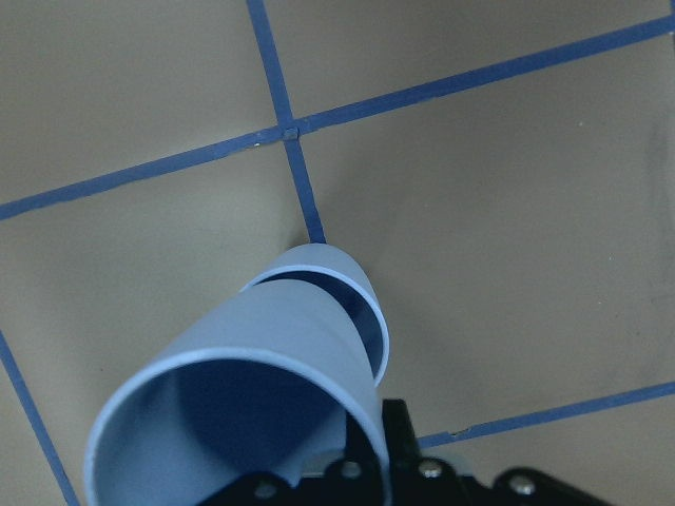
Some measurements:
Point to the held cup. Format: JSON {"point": [264, 358]}
